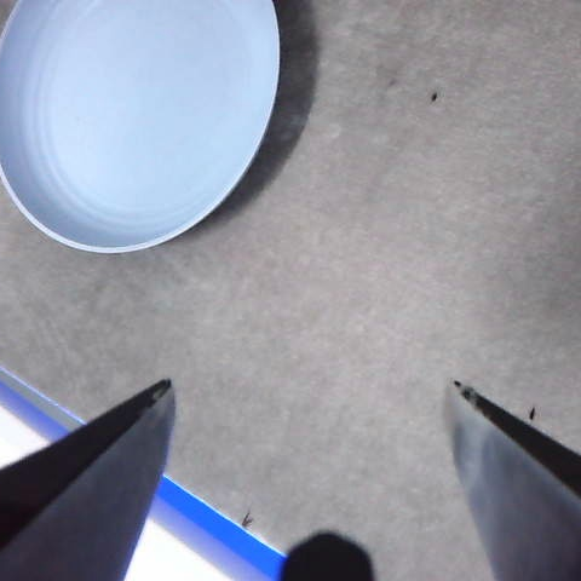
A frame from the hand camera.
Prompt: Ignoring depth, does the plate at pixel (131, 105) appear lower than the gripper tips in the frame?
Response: No.

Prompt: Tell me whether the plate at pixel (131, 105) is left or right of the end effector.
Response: Left.

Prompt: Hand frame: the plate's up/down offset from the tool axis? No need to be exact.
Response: Up by 55 mm.

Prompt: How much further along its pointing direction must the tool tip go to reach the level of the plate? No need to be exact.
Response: 253 mm.

